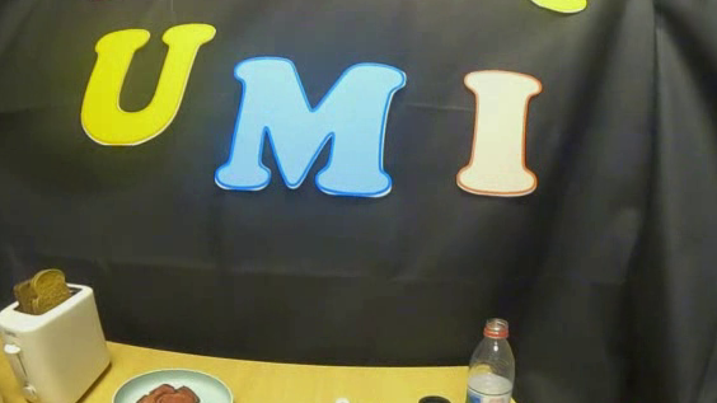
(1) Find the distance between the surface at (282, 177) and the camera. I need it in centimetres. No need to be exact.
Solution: About 79 cm.
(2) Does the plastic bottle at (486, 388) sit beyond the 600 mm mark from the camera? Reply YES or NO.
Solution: NO
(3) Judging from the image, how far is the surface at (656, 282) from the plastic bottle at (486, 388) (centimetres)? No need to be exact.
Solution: That's roughly 42 cm.
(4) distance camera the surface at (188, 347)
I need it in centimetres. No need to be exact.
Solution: Around 79 cm.
